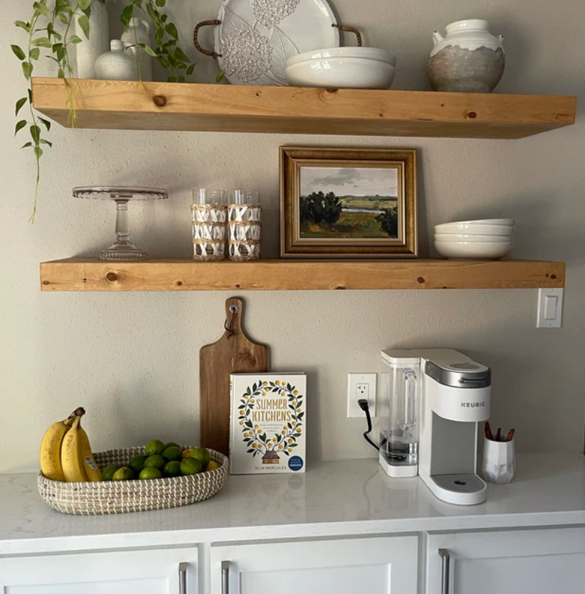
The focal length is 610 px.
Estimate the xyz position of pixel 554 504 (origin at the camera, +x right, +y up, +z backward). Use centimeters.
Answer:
(63, -50, -148)

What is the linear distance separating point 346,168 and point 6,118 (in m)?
0.90

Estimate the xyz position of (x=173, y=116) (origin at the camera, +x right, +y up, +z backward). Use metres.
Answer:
(-0.28, 0.42, -1.43)

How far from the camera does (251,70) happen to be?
1.62 meters

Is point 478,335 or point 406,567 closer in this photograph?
point 406,567

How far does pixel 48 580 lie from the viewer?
4.38 feet

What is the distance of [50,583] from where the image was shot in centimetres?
134

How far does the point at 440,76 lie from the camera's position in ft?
5.00

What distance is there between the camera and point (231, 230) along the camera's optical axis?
4.94 ft

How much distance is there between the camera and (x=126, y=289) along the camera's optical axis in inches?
55.0

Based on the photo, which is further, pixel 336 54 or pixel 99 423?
pixel 99 423

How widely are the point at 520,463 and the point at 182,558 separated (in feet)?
3.23

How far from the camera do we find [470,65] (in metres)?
1.49

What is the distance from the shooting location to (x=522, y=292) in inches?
70.9

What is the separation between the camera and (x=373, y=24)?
5.48 ft

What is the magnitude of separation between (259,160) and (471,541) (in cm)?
110

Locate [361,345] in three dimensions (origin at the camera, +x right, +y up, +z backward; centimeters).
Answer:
(20, -14, -175)

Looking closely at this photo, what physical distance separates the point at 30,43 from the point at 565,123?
4.24 feet

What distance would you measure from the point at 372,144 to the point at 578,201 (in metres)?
0.64

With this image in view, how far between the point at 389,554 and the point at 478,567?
0.22 meters
